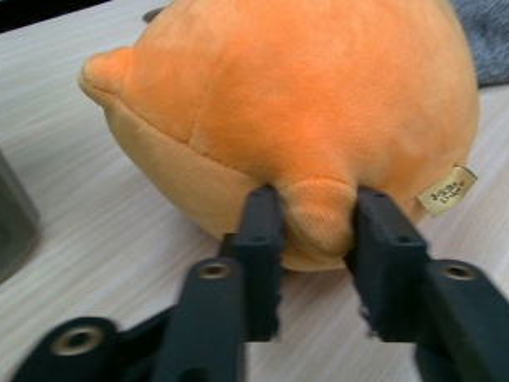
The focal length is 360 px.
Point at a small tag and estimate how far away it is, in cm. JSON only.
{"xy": [442, 195], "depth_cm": 12.7}
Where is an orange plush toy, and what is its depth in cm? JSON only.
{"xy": [306, 96], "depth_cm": 9.8}
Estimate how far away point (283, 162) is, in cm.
9.4
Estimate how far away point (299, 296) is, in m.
0.147
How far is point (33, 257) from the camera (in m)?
0.161
